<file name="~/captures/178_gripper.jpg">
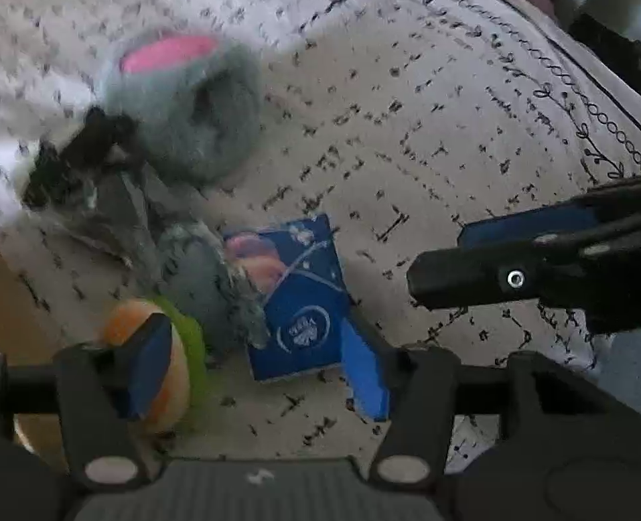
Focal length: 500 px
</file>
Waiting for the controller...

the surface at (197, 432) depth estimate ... 225 mm
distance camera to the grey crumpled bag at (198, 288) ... 226 mm
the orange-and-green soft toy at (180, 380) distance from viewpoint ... 199 mm
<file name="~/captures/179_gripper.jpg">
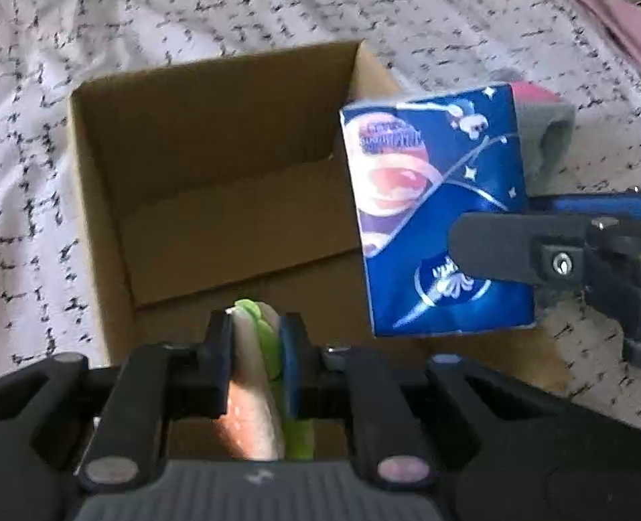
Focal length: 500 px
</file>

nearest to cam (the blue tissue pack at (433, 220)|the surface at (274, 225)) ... The blue tissue pack at (433, 220)
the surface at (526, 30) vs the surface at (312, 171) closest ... The surface at (312, 171)
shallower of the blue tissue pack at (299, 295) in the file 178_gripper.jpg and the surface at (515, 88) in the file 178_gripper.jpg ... The blue tissue pack at (299, 295) in the file 178_gripper.jpg
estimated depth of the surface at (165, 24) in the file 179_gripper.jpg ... 383 mm
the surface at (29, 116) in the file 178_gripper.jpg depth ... 285 mm
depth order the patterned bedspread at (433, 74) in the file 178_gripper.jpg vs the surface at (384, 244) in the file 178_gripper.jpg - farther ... The patterned bedspread at (433, 74) in the file 178_gripper.jpg
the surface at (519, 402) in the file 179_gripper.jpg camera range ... 82 mm
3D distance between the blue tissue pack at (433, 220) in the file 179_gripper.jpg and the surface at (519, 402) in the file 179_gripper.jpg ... 71 mm
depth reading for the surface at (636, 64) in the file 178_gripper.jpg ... 692 mm
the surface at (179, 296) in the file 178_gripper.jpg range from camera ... 224 mm
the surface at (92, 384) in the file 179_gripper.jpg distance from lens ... 89 mm
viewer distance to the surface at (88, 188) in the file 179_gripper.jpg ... 198 mm
